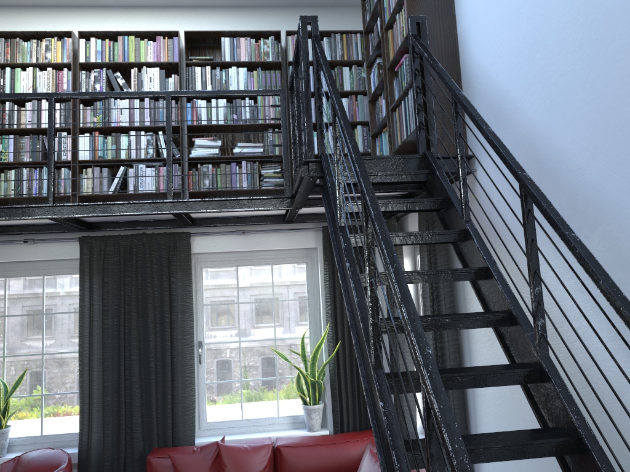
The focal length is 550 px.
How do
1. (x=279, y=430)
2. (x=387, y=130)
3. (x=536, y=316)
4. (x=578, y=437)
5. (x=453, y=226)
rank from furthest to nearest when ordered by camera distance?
1. (x=279, y=430)
2. (x=387, y=130)
3. (x=453, y=226)
4. (x=536, y=316)
5. (x=578, y=437)

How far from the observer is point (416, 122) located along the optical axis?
3.03 meters

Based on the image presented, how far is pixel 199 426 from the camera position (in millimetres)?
4758

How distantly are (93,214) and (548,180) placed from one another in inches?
119

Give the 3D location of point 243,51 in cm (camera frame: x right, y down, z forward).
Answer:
(-64, -145, 486)

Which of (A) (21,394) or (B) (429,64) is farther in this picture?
(A) (21,394)

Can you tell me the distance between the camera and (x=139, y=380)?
4554 mm

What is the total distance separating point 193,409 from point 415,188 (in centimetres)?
268

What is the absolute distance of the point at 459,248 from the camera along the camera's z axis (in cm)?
251

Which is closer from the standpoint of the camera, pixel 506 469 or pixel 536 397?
pixel 536 397

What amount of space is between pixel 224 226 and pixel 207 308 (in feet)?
2.50

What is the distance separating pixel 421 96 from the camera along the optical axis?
10.0 ft

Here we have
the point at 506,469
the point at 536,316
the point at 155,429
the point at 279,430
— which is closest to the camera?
the point at 536,316

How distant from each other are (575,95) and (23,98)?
12.0 feet

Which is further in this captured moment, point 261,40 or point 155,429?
point 261,40

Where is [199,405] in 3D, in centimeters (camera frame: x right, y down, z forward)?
(-101, 168, 477)

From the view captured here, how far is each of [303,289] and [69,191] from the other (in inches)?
85.9

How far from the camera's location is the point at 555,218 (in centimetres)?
169

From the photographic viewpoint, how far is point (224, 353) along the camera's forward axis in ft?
16.0

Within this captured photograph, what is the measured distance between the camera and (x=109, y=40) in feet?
15.6

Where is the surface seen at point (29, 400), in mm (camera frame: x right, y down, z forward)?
(-2444, 1594, 4662)

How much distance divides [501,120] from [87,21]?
4.04 m

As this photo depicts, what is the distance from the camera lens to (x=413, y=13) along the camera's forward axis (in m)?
3.18
